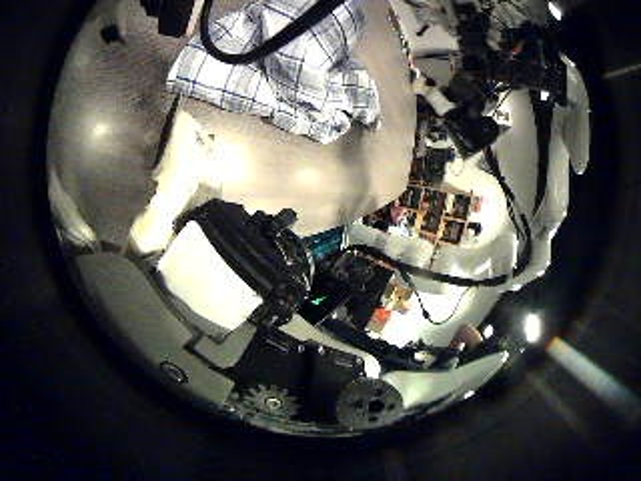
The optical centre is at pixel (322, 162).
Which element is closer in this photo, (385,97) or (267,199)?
(267,199)

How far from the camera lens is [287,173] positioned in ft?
0.758

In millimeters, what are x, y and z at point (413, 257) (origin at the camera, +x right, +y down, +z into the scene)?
(285, 299, 380)

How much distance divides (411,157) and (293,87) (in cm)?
106.0

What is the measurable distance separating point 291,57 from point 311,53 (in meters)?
0.022

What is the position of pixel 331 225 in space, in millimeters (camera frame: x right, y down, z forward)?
(20, 147, 336)

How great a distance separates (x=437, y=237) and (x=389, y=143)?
7.223 feet

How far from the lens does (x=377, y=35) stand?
424mm

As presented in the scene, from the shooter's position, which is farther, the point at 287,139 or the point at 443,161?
the point at 443,161

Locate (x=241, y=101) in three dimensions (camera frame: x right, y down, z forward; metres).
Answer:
(-0.081, -0.061, 0.134)

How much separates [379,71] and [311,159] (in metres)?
0.407

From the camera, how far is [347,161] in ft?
1.161

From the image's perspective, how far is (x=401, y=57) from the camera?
665 mm

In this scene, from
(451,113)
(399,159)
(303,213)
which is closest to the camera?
(451,113)

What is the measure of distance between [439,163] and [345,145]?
2.405 m

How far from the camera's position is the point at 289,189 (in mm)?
236

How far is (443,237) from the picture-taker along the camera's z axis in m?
1.768

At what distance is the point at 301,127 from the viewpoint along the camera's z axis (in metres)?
0.200

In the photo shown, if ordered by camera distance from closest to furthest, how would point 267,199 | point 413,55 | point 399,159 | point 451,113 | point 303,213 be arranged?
point 451,113
point 267,199
point 303,213
point 399,159
point 413,55

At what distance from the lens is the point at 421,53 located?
1756 millimetres

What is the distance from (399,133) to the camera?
0.670 metres

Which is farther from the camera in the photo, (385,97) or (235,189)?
(385,97)

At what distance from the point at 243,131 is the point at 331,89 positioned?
0.117 m
